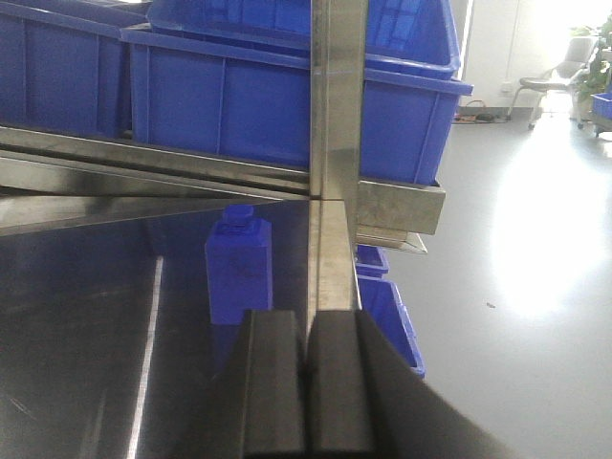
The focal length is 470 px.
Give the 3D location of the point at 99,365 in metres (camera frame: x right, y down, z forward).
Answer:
(-0.140, 0.102, 0.323)

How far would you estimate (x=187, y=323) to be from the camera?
1.206 feet

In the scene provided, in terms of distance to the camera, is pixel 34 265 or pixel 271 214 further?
pixel 271 214

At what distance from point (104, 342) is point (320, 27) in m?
0.402

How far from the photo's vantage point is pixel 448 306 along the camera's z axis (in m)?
1.686

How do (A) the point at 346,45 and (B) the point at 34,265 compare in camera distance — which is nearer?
(B) the point at 34,265

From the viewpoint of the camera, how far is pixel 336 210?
1.929 feet

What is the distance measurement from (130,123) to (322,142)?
33.4cm

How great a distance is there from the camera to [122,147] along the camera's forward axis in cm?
64.4

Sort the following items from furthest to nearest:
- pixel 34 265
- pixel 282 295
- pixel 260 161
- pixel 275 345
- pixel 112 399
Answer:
pixel 260 161, pixel 34 265, pixel 282 295, pixel 112 399, pixel 275 345

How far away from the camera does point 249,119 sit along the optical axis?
655mm

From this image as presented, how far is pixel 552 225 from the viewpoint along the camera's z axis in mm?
2294

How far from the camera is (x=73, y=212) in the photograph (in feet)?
1.875

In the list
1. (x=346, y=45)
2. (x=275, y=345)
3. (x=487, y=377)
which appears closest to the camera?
(x=275, y=345)

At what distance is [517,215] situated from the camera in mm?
2404

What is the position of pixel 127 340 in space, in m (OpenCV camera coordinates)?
(-0.131, 0.092, 0.348)

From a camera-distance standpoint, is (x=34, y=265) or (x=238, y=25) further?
(x=238, y=25)

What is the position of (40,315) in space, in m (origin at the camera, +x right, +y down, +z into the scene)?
(-0.209, 0.079, 0.375)

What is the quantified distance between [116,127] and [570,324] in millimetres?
1544

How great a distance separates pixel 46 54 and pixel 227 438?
2.438 ft

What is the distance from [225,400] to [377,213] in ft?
1.970

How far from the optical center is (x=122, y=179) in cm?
62.6

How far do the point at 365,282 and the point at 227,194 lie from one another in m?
0.612
